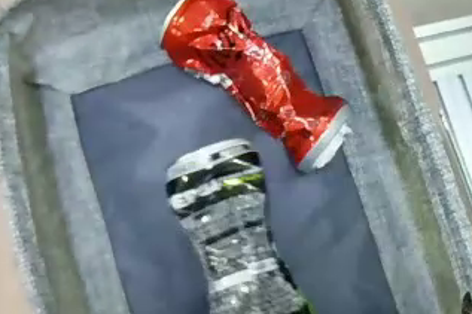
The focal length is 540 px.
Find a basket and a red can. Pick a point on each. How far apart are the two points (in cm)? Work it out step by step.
Basket: at (18, 204), depth ≈ 25.3 cm
Red can: at (252, 73), depth ≈ 30.6 cm
Difference in the image plane ≈ 13.9 cm
Depth difference = 30.6 - 25.3 = 5.3 cm
Straight-line distance = √(difference in the image plane² + depth difference²) = √(13.9² + 5.3²) = 14.9 cm
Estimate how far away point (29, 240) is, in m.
0.25
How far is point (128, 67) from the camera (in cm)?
34.0
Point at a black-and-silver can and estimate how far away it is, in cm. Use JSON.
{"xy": [238, 256], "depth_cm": 29.0}
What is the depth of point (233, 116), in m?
0.35
